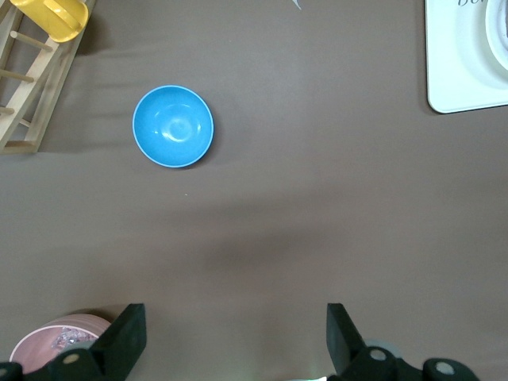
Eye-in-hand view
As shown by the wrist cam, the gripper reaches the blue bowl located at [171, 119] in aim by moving up.
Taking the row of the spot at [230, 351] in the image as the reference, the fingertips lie above it.
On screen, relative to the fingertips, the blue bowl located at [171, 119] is higher.
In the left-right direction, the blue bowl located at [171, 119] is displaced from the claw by 0.140 m left.
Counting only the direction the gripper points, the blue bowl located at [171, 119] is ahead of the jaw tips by 0.394 m.
